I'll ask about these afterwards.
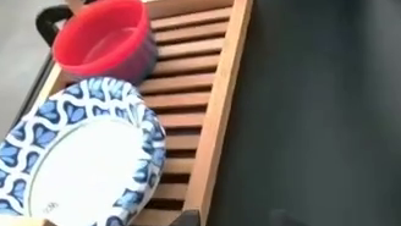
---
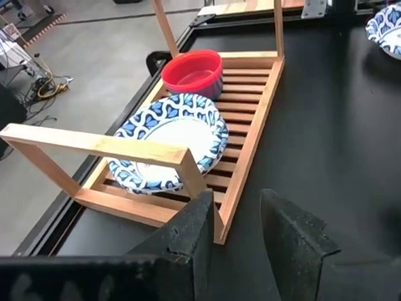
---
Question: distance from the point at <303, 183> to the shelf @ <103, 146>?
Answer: Approx. 0.262 m

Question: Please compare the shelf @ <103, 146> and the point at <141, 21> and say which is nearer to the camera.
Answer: The shelf @ <103, 146>

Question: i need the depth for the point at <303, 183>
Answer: Approx. 0.365 m

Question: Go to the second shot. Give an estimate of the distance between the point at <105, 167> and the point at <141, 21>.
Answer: Approx. 3.350 m

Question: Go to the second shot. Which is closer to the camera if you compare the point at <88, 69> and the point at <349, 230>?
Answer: The point at <349, 230>

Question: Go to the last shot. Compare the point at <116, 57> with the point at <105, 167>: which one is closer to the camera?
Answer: The point at <105, 167>

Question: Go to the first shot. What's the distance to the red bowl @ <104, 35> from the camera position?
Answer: Approx. 0.512 m

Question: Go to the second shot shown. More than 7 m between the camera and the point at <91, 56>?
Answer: No

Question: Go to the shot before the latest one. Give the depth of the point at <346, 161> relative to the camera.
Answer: Approx. 0.322 m

